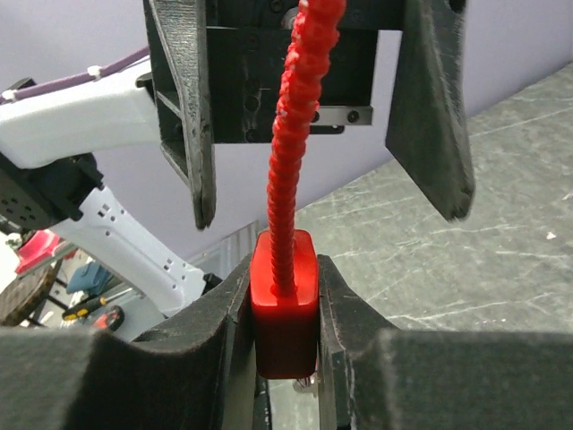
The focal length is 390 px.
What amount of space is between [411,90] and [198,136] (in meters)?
0.09

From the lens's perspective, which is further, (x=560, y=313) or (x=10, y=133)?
(x=560, y=313)

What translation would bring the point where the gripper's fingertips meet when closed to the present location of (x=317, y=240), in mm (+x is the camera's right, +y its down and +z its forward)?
(57, 30, 575)

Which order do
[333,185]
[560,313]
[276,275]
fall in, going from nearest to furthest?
[276,275] < [560,313] < [333,185]

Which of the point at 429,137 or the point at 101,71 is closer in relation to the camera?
the point at 429,137

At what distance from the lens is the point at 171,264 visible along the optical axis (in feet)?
1.70

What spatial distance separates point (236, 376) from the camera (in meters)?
0.09

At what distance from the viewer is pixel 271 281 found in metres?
0.11

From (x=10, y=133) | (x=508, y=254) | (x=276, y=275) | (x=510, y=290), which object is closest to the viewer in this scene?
(x=276, y=275)

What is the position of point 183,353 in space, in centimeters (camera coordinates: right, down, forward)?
(-1.5, 2.0, 5.6)

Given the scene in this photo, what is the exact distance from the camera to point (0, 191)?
38.6 cm

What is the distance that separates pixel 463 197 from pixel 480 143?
0.63 m

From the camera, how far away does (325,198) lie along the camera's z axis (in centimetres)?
80.0

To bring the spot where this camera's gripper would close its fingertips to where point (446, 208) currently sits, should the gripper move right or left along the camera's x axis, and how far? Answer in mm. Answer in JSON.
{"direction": "right", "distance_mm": 52}

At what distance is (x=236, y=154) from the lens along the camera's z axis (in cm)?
76.8

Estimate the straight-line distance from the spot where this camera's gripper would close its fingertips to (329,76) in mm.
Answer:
93

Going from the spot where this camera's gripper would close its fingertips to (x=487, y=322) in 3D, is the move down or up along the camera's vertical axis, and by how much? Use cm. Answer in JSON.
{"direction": "down", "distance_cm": 11.2}

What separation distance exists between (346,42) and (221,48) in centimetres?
5.7

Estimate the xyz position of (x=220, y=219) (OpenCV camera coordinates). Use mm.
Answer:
(-143, 11, 861)

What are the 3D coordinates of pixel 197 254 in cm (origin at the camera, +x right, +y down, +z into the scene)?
(-20.3, 9.1, 90.1)

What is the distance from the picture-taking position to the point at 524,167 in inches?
23.06

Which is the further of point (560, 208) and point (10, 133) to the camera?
point (560, 208)

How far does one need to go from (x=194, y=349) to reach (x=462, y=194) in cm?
9.5

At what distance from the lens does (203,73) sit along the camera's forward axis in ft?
0.41

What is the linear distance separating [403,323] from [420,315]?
0.082ft

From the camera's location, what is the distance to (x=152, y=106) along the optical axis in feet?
0.94

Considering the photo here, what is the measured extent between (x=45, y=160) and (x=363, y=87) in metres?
0.31
